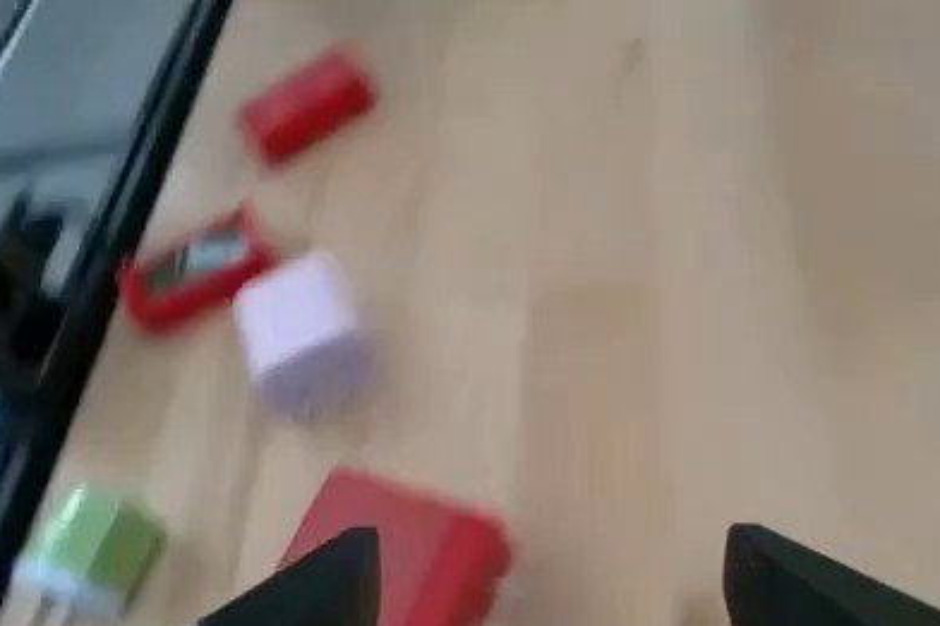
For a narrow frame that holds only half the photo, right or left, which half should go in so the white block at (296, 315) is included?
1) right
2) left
2
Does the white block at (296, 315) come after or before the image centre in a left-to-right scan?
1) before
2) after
1
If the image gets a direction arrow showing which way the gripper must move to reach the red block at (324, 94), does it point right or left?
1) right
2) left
2
